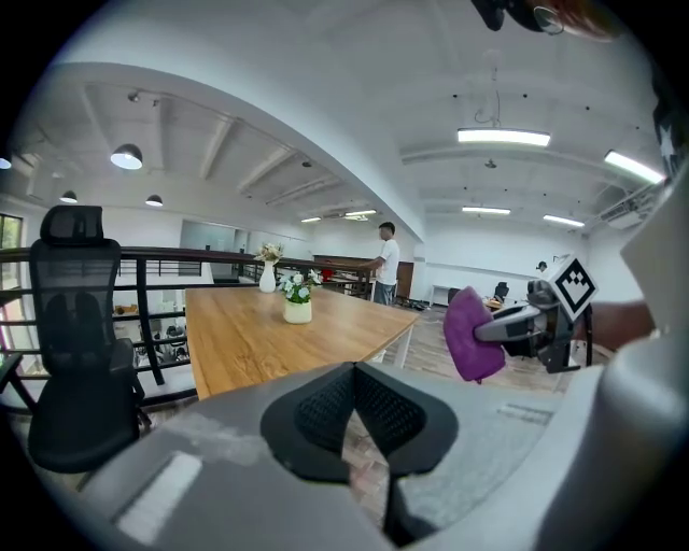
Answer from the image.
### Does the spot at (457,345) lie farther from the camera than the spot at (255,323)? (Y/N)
N

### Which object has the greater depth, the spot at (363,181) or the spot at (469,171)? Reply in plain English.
The spot at (469,171), by depth.

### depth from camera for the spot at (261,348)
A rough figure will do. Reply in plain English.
It's 15 in away.

